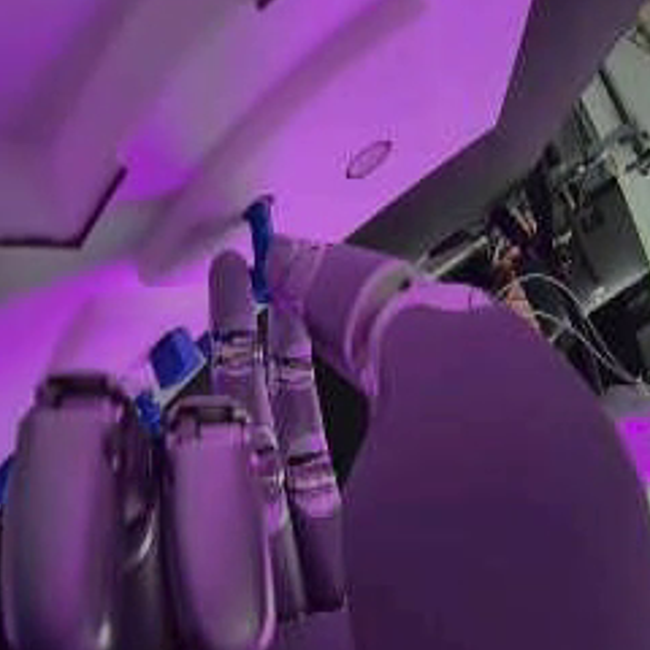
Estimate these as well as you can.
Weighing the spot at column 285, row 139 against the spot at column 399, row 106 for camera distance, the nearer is the spot at column 285, row 139.
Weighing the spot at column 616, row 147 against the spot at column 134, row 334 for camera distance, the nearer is the spot at column 134, row 334.
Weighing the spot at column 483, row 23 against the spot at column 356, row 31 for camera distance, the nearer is the spot at column 356, row 31.
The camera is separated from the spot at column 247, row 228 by 0.141 metres.
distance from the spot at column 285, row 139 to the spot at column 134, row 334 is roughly 0.100 metres
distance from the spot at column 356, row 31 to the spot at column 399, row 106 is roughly 0.051 metres
